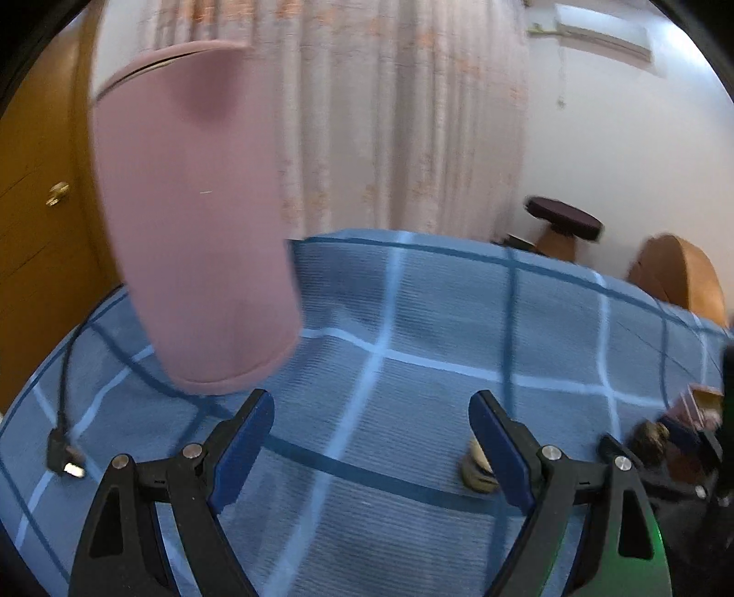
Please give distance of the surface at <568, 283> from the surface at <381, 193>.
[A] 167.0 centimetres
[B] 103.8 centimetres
B

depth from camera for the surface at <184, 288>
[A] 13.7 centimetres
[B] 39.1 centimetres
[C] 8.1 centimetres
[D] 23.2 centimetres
A

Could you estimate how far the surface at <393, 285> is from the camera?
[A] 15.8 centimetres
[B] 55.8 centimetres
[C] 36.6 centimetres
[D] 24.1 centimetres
D

